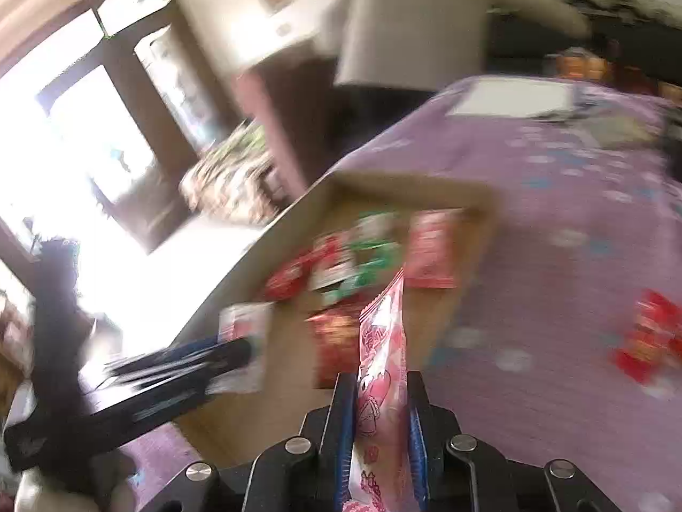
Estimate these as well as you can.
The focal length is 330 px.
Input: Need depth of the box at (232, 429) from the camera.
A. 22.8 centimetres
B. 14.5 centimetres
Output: A
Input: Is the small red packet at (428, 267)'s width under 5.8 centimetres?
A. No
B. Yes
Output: B
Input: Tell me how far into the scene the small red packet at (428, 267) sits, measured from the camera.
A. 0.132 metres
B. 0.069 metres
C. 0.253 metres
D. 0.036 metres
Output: C
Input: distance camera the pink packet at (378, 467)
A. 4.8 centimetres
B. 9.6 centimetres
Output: B
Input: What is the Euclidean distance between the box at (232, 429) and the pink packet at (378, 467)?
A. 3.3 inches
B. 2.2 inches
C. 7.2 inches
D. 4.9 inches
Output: C
